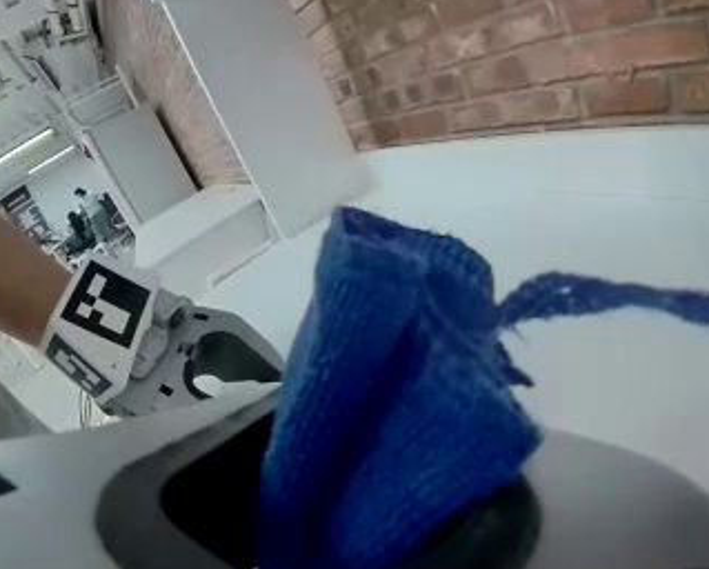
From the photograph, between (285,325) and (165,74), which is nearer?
(285,325)

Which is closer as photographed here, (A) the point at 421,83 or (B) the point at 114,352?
(B) the point at 114,352

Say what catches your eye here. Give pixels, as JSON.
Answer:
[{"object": "cloth", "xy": [387, 412]}]

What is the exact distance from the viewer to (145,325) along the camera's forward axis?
21.3cm

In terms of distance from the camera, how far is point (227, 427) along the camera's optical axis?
3.19 inches

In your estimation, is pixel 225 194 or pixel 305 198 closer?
pixel 305 198

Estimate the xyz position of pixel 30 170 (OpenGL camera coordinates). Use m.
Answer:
(-4.456, 1.351, -3.246)

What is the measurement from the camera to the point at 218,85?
0.485 metres

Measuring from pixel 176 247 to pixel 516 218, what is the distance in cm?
105.1

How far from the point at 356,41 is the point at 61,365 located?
688mm

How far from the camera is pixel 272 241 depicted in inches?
47.12

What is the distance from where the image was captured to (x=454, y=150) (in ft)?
1.616

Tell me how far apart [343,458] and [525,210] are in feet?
1.383

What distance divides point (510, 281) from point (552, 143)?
202 mm

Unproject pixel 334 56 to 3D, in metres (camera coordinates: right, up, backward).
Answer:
(-0.039, 0.495, -0.624)

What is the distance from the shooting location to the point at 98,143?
1.756 meters

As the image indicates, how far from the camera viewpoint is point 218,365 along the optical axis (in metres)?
0.298

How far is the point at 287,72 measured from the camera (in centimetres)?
54.9
